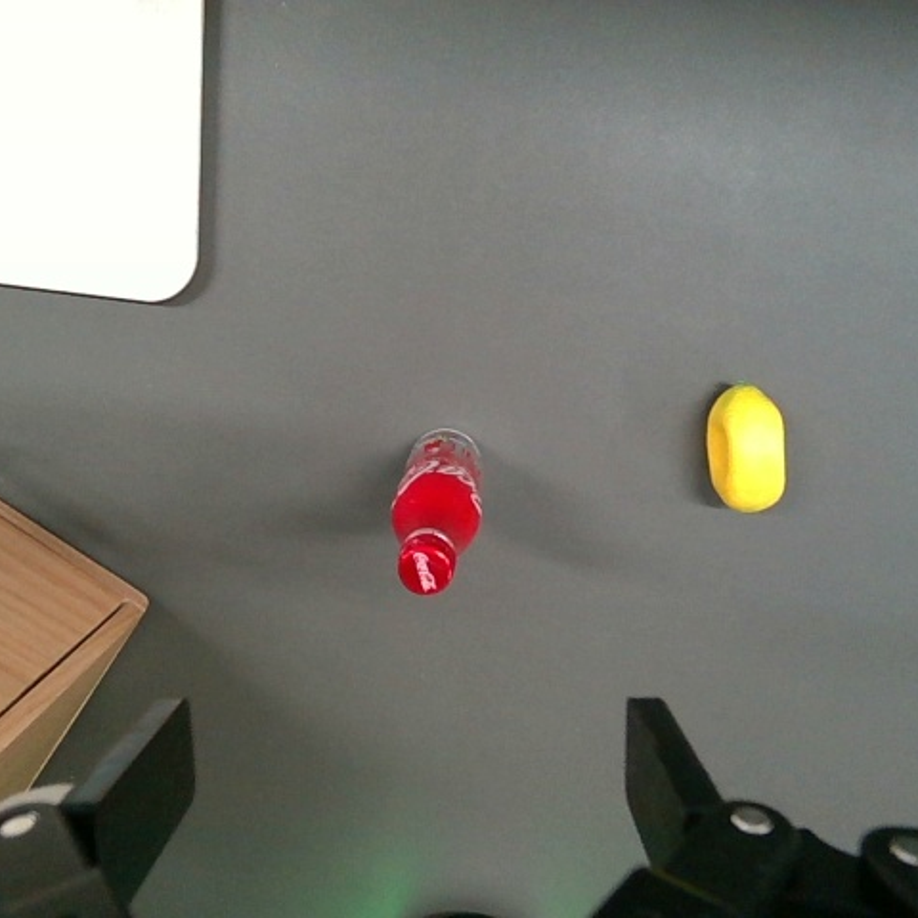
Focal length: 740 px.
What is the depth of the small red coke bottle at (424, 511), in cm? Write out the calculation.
Physical size ~ 5.0 cm
Endpoints: (393, 511), (480, 511)
Size in the image = 480 - 393 = 87 px
Depth = focal length * physical size / size in the image = 740 * 5.0 / 87 = 42.5 cm
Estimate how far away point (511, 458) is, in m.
0.523
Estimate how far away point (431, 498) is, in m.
0.399
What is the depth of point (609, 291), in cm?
48.8
